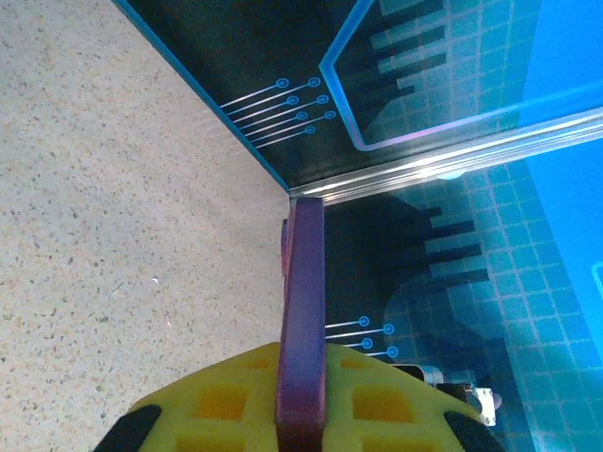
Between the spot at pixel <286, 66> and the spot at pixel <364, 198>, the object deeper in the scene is the spot at pixel <364, 198>.
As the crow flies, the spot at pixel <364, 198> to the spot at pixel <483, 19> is 36.3cm.
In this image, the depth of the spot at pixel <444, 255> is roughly 66.6cm.
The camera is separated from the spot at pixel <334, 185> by 75.6cm.
